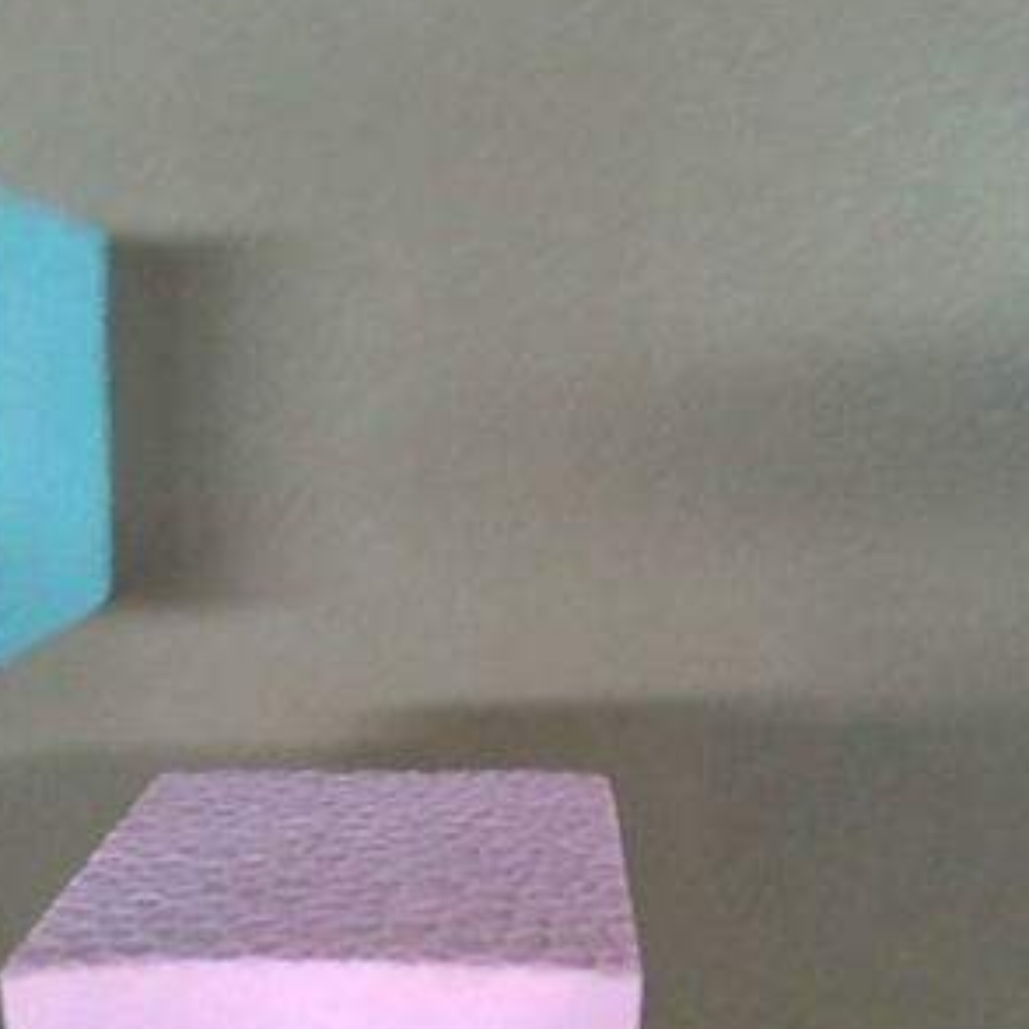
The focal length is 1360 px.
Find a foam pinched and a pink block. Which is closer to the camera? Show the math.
Foam pinched: at (397, 869), depth ~ 14.5 cm
Pink block: at (327, 1009), depth ~ 12.3 cm
Comparison: 12.3 < 14.5
Closer to the camera: pink block
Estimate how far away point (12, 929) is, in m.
0.247
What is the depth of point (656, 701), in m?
0.233
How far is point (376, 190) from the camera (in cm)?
22.0
